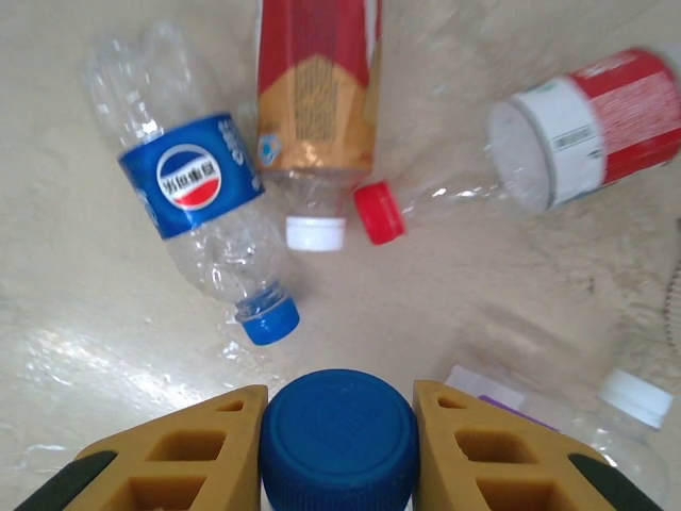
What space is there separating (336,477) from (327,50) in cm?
16.4

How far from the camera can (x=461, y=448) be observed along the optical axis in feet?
0.23

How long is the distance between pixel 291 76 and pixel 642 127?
0.16 m

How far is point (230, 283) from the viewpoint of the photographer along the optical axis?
7.87 inches

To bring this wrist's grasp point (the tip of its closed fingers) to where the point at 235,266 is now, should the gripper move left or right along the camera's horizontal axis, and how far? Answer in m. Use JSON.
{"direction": "left", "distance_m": 0.049}

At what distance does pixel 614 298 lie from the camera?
0.872 ft

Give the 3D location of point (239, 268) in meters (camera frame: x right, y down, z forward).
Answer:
(-0.046, 0.007, 0.197)

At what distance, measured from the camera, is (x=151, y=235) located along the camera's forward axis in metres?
0.24

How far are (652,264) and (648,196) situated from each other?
0.04 meters

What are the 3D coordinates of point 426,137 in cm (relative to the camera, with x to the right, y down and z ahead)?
(5.2, -6.7, 24.5)

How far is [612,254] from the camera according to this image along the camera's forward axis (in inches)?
10.34

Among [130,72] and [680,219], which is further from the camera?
[680,219]

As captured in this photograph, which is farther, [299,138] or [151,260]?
[151,260]

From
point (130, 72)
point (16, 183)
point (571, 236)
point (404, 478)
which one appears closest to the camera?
point (404, 478)

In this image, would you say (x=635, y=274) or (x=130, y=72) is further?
(x=635, y=274)

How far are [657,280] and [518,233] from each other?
0.10 meters

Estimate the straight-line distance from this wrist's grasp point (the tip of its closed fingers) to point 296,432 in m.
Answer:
0.02

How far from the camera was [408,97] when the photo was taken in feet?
0.79

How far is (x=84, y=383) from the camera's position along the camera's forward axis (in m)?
0.24

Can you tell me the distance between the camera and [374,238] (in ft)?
0.71

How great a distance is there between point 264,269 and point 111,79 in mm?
106

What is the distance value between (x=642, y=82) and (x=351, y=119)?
13.1cm

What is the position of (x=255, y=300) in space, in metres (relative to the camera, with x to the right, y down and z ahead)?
(-0.041, 0.024, 0.212)

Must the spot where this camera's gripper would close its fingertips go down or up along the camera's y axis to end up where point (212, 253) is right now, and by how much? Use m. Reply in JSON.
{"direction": "up", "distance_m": 0.033}

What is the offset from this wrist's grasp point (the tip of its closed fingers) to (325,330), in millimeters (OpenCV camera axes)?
(-8, 13, 157)

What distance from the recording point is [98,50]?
0.600 feet

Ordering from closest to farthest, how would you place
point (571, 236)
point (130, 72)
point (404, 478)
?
point (404, 478)
point (130, 72)
point (571, 236)
